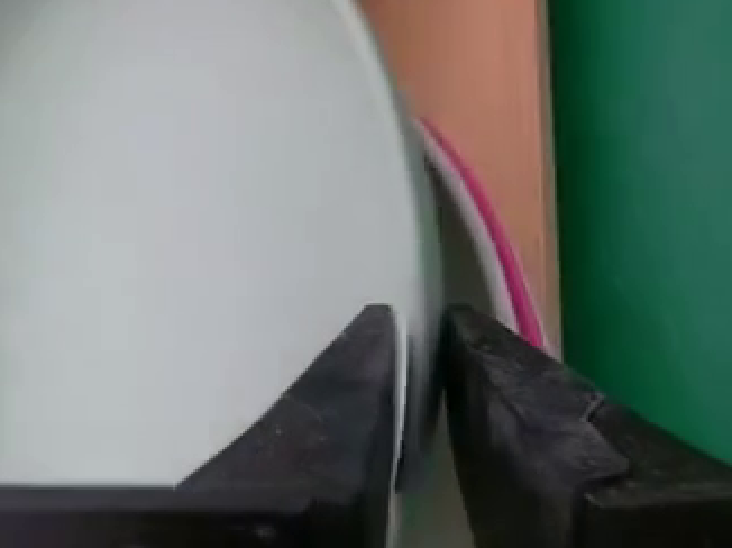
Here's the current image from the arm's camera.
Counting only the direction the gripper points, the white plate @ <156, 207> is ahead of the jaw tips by 7cm.
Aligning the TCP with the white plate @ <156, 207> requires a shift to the left.
